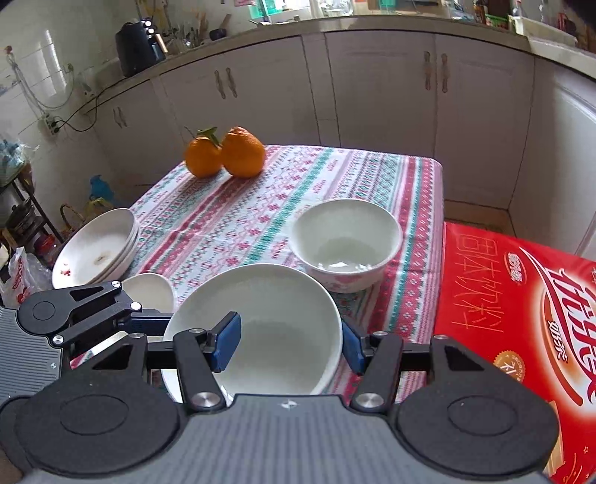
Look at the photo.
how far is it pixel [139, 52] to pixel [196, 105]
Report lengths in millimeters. 510
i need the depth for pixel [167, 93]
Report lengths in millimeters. 1132
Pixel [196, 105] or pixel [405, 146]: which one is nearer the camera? pixel [405, 146]
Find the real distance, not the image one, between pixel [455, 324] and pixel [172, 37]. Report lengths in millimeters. 2001
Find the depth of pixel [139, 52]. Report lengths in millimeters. 1005
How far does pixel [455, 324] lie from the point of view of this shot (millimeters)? 239
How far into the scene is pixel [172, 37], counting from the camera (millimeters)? 1250
